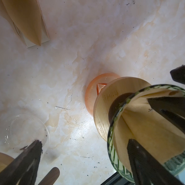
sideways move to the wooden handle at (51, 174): left 6.6 centimetres
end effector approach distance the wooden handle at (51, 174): 5.5 centimetres
